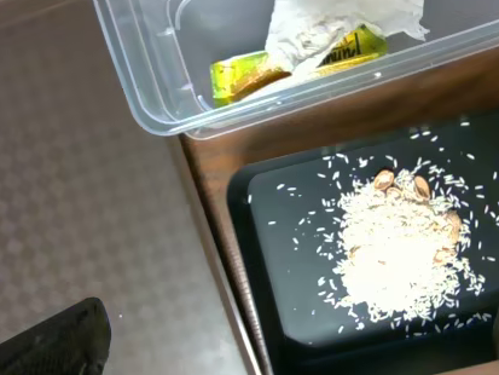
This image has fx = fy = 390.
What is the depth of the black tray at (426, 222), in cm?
31.0
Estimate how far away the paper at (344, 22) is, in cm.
29.5
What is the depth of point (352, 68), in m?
0.277
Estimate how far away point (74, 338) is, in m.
0.086
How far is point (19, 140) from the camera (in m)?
0.323
